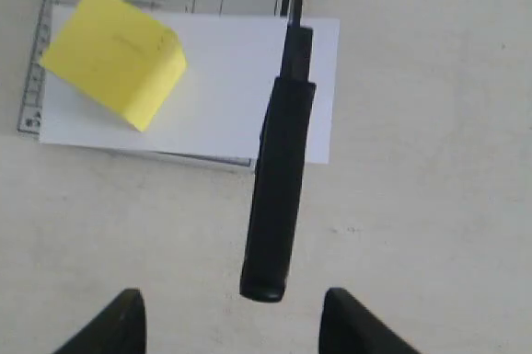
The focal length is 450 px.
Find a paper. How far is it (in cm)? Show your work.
Position in the image: (111, 51)
Edge pixels: (67, 21), (171, 90)
Apparent size = √((171 - 67)² + (90 - 21)²) = 125 px
Actual size ≈ 7.7 cm
Depth = focal length · actual size / apparent size = 450 · 7.7 / 125 = 27.7 cm
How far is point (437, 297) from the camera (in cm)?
35.3
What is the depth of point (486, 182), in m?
0.356
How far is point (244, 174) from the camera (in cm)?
36.1
